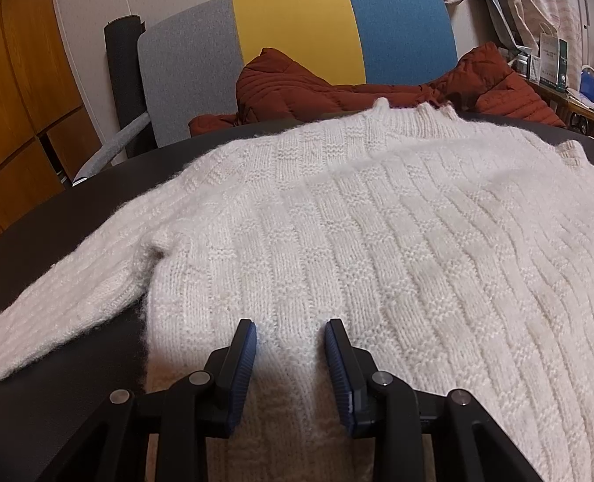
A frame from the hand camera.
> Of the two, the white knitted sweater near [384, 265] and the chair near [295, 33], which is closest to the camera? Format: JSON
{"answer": "white knitted sweater"}
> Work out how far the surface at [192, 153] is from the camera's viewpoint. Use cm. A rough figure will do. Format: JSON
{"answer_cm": 31}
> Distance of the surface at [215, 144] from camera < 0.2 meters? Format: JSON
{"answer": false}
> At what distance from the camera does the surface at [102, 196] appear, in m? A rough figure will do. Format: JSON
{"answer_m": 0.29}
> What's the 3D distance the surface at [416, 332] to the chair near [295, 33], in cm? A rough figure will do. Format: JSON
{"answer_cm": 86}
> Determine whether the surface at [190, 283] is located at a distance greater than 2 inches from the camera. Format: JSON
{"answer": true}
